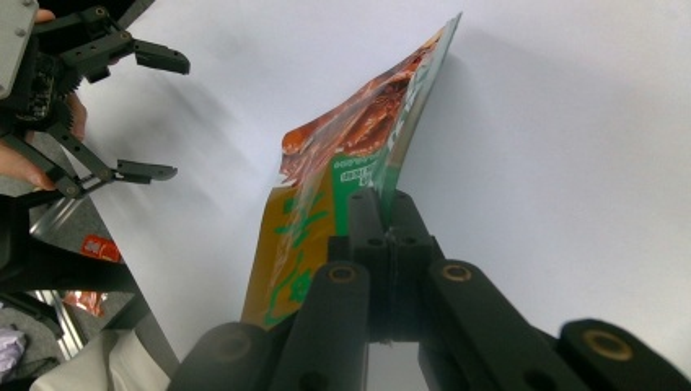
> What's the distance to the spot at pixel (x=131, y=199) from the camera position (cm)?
34.3 cm.
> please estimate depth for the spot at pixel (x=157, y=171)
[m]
0.271 m.
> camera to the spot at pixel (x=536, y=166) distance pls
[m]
0.241 m.
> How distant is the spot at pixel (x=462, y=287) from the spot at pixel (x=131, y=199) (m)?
0.359 m.
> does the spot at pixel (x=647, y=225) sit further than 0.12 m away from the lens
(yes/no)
Yes.
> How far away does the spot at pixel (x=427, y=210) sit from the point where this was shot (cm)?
25.7 cm.
